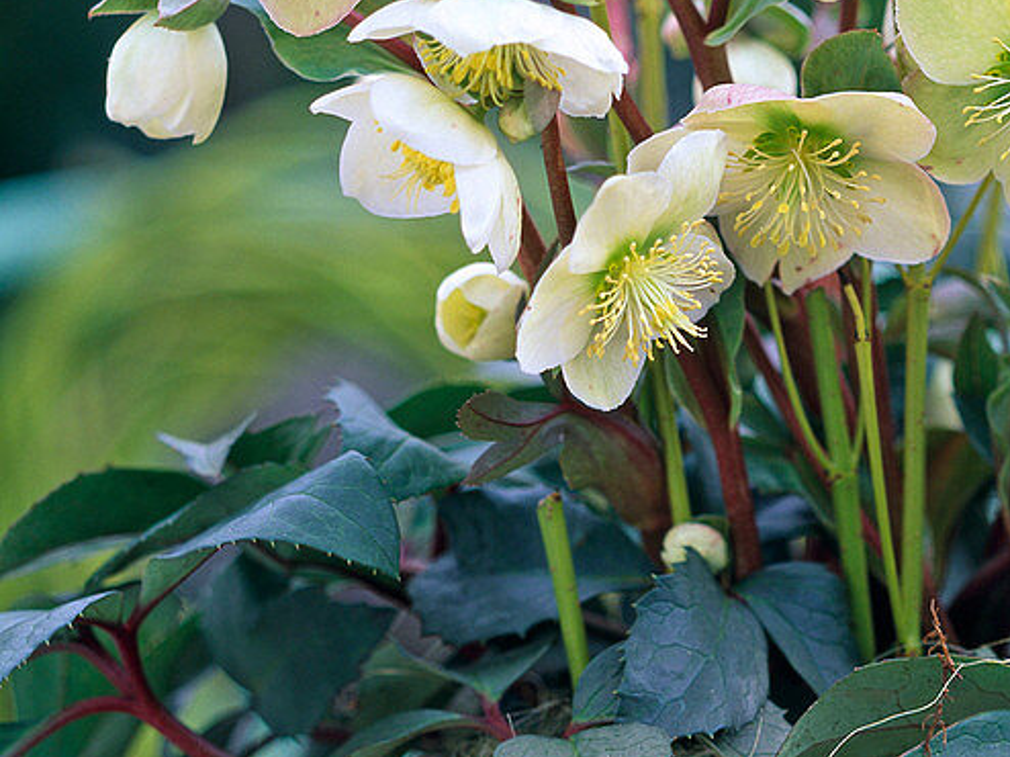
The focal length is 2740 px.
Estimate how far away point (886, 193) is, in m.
0.55
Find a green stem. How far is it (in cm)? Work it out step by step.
Pixel: (841, 471)
Edge pixels: (814, 291), (863, 659)
Apparent span = sqrt((863 - 814)^2 + (659 - 291)^2) = 371 px
Actual span ≈ 8.1 cm
Distance = focal length * actual span / apparent span = 2740 * 8.1 / 371 = 59.8 cm
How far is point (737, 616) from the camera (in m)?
0.60
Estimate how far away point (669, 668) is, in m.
0.58
